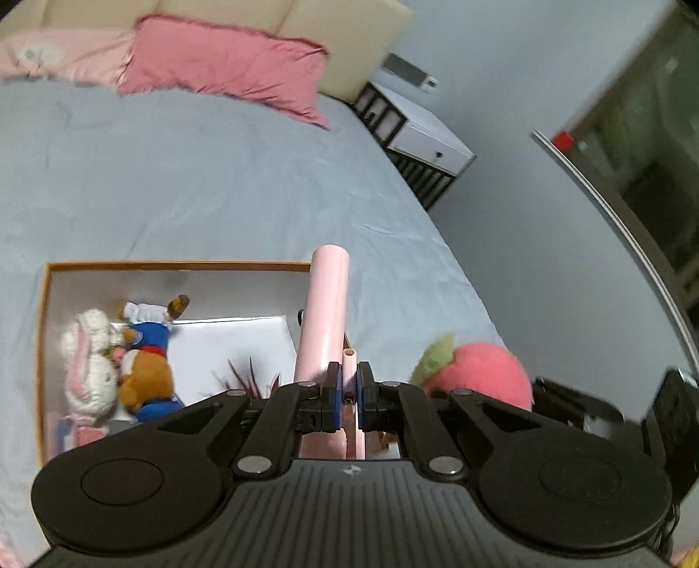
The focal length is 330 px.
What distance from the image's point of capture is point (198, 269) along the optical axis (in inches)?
11.43

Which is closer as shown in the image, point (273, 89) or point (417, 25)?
point (273, 89)

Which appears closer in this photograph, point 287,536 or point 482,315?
point 287,536

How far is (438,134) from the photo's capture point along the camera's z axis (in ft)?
3.880

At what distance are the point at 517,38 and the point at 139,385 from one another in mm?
1908

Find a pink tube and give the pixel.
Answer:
(326, 315)

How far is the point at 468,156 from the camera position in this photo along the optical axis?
1.290 m

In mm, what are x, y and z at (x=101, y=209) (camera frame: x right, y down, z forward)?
(-372, -123, 374)

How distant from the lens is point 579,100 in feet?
3.302

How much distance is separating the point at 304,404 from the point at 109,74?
97.3cm

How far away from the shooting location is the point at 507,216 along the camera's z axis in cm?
129.1

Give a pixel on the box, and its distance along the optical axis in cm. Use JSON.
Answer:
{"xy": [175, 265], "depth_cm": 27.3}

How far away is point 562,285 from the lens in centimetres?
111.8

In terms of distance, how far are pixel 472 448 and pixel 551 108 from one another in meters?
1.625

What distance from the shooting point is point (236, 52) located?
2.506ft

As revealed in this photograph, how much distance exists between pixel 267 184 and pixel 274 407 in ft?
1.931

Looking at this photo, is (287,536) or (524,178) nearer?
(287,536)

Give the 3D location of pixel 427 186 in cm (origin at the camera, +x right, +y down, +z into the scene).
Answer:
(35.0, -48.1, 141.8)

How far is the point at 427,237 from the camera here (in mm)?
804
